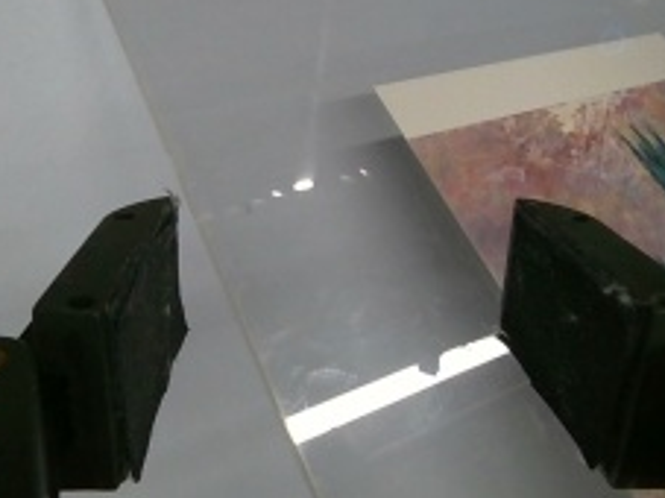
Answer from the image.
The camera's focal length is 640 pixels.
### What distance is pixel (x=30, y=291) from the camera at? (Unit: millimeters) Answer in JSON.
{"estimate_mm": 169}

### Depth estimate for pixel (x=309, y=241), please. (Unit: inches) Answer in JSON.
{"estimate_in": 8.0}

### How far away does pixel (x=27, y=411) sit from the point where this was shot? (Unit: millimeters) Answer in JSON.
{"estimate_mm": 61}

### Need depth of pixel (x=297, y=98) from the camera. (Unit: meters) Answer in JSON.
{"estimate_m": 0.221}

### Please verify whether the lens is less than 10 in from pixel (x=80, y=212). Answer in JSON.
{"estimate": true}

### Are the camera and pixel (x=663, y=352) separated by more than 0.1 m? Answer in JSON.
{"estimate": false}

